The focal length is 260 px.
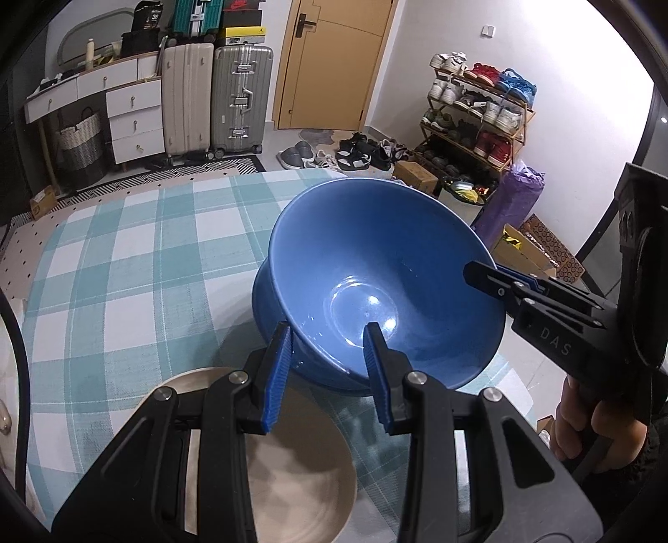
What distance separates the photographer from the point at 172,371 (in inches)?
10.51

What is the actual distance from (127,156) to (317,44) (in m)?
1.984

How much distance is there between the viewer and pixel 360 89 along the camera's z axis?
95.75 inches

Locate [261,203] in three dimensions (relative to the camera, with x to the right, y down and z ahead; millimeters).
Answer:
(-147, -126, 549)

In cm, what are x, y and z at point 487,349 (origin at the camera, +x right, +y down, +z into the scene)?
(11.5, 6.5, 15.0)

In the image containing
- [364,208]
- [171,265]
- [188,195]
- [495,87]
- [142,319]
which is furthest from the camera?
[495,87]

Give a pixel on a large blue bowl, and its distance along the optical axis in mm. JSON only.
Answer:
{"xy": [375, 267], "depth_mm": 246}

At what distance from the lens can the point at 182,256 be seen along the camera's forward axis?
401 mm

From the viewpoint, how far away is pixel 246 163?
1633mm

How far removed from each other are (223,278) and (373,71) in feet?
9.780

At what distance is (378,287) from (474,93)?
1.988 m

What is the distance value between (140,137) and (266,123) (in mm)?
1305

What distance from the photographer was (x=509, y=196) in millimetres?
1263

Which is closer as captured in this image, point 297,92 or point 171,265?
point 171,265

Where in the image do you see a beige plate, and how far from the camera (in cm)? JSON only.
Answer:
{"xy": [292, 468], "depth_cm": 21.5}

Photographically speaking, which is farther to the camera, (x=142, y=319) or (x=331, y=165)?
(x=331, y=165)

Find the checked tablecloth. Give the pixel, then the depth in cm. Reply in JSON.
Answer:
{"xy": [125, 272], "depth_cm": 34.6}

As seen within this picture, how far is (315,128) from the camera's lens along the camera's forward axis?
8.399 ft

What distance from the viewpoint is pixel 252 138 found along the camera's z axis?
1.666 metres

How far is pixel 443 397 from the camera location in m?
0.064
